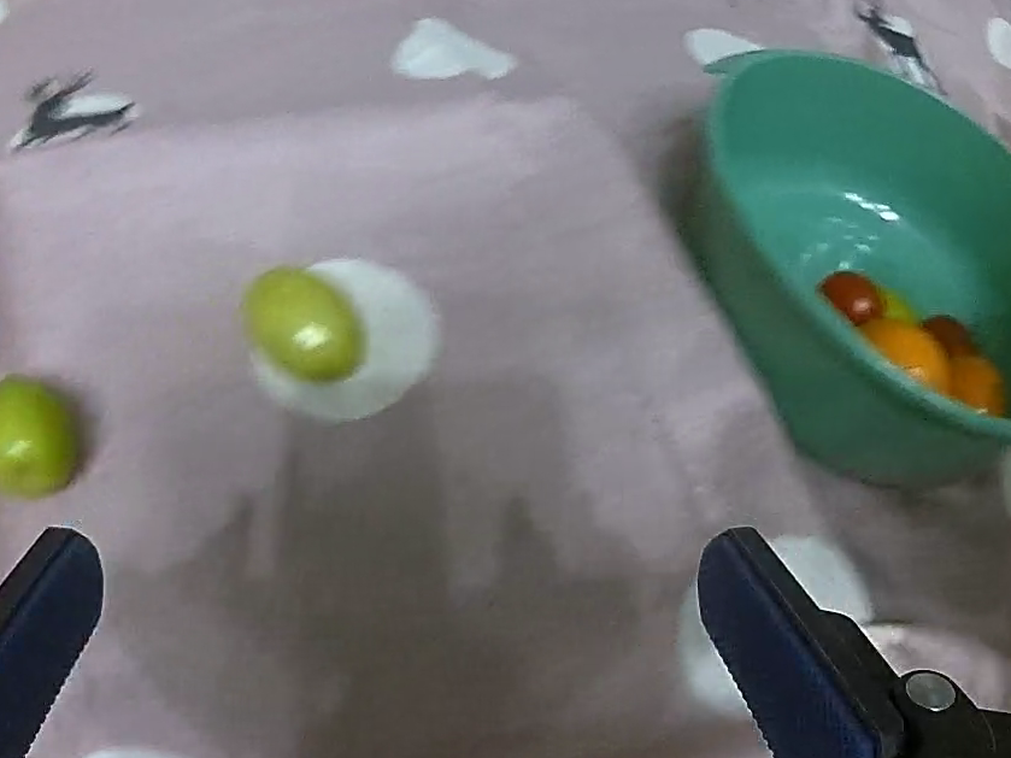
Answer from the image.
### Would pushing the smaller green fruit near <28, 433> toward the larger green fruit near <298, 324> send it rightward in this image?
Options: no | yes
yes

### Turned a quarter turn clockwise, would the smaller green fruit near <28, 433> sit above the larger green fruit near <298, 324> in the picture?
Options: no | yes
yes

